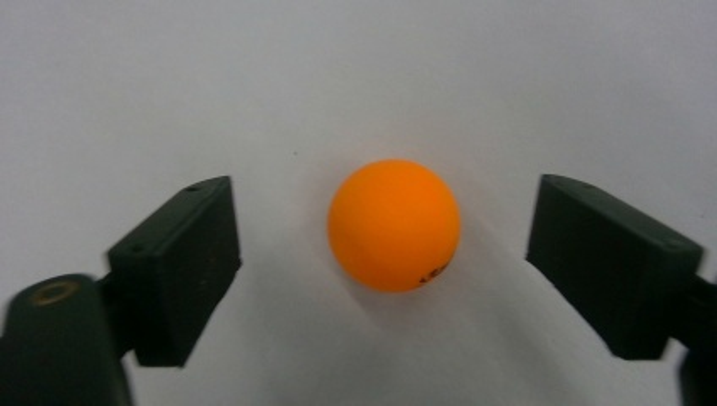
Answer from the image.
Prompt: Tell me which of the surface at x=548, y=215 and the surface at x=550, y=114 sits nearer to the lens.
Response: The surface at x=548, y=215.

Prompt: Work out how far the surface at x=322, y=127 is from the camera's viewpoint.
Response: 13.9 cm.

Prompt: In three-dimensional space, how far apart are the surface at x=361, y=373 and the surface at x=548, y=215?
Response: 8.1 cm.

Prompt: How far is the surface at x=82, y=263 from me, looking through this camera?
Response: 13.6 cm.

